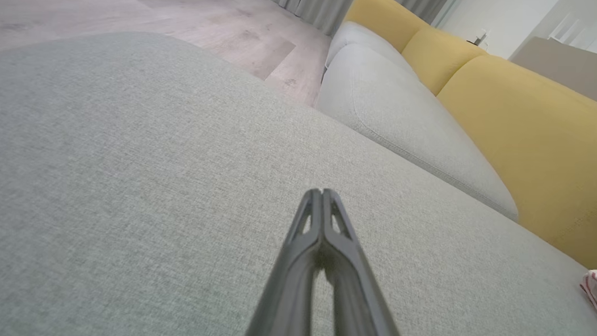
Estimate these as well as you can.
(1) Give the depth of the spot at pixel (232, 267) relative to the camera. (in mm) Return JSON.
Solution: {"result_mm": 163}
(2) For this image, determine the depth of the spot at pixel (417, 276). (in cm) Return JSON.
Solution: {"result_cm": 22}
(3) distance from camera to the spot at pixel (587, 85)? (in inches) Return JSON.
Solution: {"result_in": 40}
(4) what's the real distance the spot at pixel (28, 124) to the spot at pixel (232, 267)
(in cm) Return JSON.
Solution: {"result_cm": 16}
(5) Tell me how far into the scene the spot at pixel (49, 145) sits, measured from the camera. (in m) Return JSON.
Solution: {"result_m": 0.17}
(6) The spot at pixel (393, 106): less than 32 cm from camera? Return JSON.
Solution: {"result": false}
